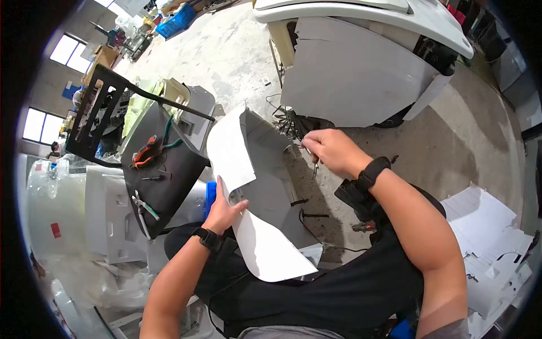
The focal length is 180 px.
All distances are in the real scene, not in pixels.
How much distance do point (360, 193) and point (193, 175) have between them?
431 millimetres

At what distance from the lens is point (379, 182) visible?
23.2 centimetres

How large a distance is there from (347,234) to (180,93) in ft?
3.760

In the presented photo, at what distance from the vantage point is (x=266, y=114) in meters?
0.886

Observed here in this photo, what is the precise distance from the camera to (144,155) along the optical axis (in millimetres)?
527

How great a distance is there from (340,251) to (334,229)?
11.1 cm

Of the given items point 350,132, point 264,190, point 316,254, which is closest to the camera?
point 316,254

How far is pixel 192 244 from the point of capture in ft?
0.974

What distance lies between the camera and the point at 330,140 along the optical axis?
284 mm

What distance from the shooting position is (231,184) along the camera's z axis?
443mm

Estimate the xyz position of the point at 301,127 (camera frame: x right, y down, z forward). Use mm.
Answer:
(82, -234, 776)

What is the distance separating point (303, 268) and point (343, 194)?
0.661 feet

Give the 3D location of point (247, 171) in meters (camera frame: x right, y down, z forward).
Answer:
(-0.092, -0.019, 0.441)

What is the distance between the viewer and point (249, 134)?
590 millimetres

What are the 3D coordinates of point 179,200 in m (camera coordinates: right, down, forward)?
(-0.316, 0.067, 0.460)

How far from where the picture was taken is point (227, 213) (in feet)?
1.207

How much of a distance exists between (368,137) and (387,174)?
0.599m

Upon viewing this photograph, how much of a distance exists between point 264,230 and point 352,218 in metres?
0.489

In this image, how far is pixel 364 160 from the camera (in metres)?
0.257

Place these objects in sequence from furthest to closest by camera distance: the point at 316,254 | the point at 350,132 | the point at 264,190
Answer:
the point at 350,132, the point at 264,190, the point at 316,254

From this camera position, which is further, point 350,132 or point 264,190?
point 350,132
